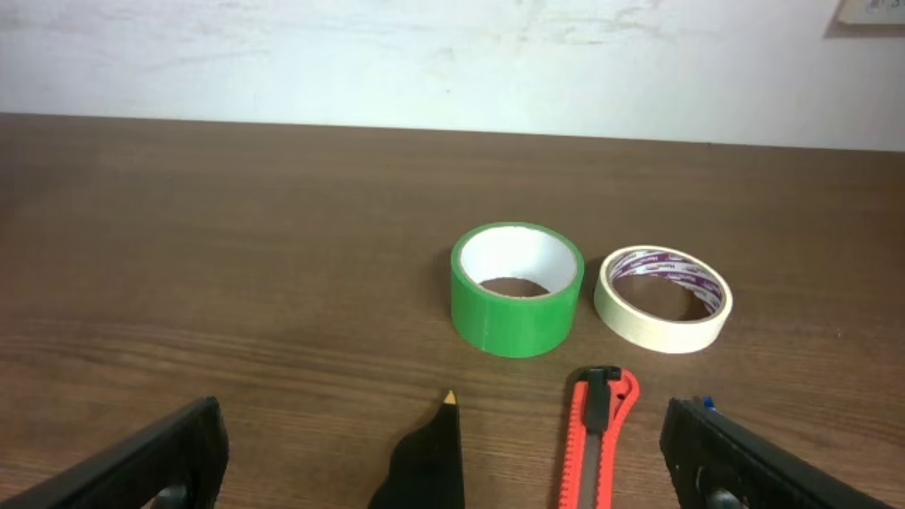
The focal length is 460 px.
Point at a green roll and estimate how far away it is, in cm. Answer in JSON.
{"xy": [514, 325], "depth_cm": 29.0}
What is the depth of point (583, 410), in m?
0.26
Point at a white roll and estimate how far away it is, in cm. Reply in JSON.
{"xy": [668, 337], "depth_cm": 30.2}
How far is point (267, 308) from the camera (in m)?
0.35
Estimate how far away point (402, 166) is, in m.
0.53
